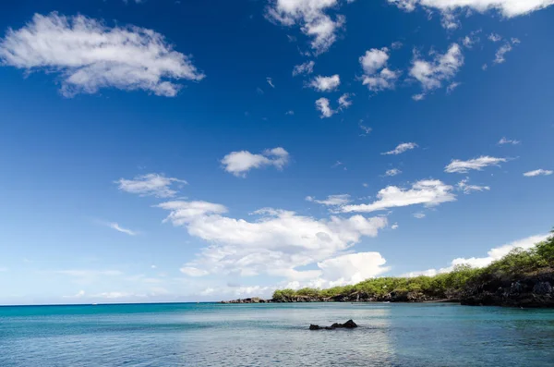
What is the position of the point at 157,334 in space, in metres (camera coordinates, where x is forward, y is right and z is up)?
(75.19, -25.61, -32.24)

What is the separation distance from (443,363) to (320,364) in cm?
1271

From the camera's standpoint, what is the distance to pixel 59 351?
53969mm

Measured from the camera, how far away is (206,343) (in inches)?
2301

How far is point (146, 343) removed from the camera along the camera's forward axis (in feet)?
197

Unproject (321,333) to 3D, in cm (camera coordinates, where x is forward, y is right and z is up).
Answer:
(6600, 842, -2813)

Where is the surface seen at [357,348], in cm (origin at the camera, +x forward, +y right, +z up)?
(4722, 1087, -2224)

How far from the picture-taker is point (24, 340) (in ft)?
235

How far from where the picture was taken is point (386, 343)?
51.4 metres

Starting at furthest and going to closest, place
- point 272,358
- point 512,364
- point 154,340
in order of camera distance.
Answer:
point 154,340 → point 272,358 → point 512,364

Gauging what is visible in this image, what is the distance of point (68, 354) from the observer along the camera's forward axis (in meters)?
50.8

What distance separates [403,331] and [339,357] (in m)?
30.3

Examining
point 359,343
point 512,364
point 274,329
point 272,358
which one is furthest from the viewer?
point 274,329

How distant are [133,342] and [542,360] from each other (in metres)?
59.4

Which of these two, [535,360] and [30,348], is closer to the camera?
[535,360]

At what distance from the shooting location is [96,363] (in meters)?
42.5

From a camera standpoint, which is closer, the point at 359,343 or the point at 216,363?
the point at 216,363

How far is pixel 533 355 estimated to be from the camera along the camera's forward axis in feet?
127

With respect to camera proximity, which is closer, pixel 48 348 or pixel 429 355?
pixel 429 355

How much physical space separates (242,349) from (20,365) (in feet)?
90.8

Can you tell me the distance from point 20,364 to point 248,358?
2897cm

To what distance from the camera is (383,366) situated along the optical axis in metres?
36.1

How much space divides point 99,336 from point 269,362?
5307 cm
